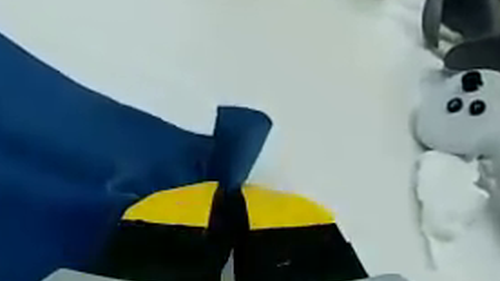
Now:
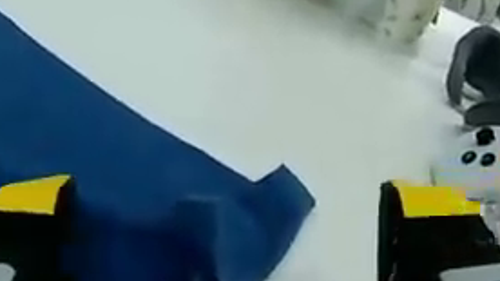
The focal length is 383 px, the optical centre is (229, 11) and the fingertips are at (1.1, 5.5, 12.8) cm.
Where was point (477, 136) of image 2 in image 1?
[462, 82]
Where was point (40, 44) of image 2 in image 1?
out of view
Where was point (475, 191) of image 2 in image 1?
[465, 143]
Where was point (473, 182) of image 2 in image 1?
[461, 133]
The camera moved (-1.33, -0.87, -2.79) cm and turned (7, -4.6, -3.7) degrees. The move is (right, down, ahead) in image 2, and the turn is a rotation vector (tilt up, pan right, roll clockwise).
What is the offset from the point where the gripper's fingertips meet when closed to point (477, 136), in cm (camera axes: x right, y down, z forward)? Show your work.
Same point in image 1: (462, 82)
Lens distortion: too large to triangulate
Depth by eye ≈ 20.8 cm
Right of the camera ≈ 16.6 cm
Down from the camera ≈ 8.4 cm
From the fingertips = (right, down, depth) - fingertips = (16.6, 8.4, 20.8) - (1.1, 5.5, 12.8) = (15.5, 2.9, 8.0) cm
Is that point where the fingertips would close? no
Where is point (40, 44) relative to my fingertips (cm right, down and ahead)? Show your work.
Same point in image 1: out of view, so can't triangulate
Depth by eye ≈ 20.6 cm
Right of the camera ≈ -11.2 cm
Down from the camera ≈ 1.9 cm
From the fingertips = (right, down, depth) - fingertips = (-11.2, 1.9, 20.6) - (1.1, 5.5, 12.8) = (-12.3, -3.6, 7.8) cm
Is that point where the fingertips would close? no
